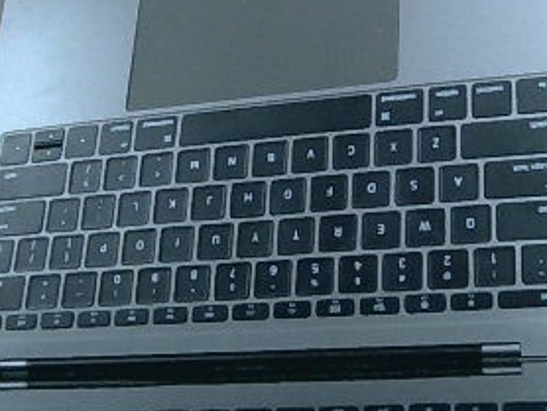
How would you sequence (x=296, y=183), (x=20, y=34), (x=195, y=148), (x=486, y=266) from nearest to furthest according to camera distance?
(x=486, y=266) → (x=296, y=183) → (x=195, y=148) → (x=20, y=34)

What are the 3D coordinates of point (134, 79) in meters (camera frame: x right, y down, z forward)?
(-0.067, -0.062, 0.458)

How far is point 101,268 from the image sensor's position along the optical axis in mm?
429

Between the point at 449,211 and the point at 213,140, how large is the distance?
4.69 inches

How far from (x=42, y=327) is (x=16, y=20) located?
17.5 centimetres

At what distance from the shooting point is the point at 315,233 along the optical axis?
0.393 metres

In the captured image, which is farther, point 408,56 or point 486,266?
point 408,56

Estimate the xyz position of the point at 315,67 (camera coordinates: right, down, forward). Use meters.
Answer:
(0.020, -0.063, 0.421)

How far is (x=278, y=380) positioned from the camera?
0.378 metres

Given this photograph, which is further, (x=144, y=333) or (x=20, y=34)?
(x=20, y=34)

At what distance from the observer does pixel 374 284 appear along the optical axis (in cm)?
37.3

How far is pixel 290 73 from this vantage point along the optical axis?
42.5 cm

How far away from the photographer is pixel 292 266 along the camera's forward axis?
39.2cm

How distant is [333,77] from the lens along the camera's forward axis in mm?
416

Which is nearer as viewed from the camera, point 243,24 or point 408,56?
point 408,56

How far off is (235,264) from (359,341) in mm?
68

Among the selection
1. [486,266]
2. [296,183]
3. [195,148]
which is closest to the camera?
[486,266]

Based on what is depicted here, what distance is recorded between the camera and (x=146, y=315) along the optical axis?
1.344 ft

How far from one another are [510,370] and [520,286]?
35 millimetres

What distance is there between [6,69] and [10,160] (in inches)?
2.15

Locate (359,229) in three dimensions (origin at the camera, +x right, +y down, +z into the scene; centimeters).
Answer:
(3.6, 1.0, 38.5)

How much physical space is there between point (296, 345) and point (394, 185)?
7.9cm

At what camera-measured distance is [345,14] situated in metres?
0.425
